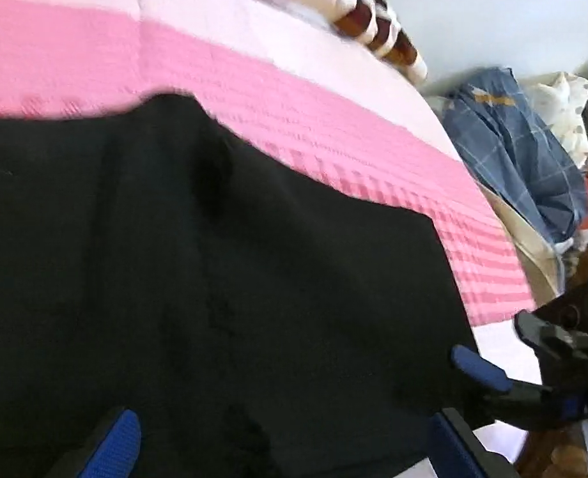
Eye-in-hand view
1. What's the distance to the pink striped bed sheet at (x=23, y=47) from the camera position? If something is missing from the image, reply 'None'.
8 inches.
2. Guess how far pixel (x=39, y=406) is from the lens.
4 inches.
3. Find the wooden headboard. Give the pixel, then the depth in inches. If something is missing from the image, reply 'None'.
None
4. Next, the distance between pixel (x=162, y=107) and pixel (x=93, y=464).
8 inches.
